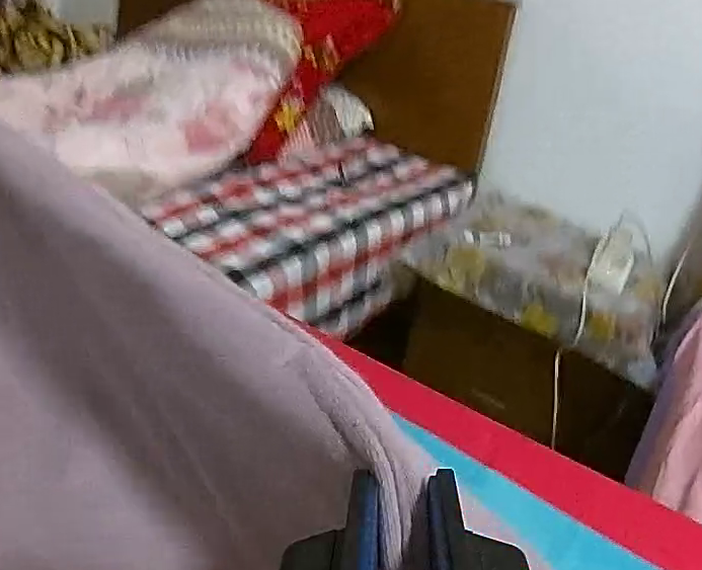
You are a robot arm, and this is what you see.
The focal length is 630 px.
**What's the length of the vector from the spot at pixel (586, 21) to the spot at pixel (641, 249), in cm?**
About 53.2 cm apart.

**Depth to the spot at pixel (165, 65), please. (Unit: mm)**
Approximately 1390 mm.

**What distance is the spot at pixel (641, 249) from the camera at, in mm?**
1231 mm, roughly.

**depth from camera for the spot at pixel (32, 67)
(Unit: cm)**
The depth is 182.0 cm.

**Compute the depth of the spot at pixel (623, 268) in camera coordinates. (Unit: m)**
I'd say 1.165 m.

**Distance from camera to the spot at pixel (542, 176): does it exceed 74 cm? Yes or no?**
Yes.

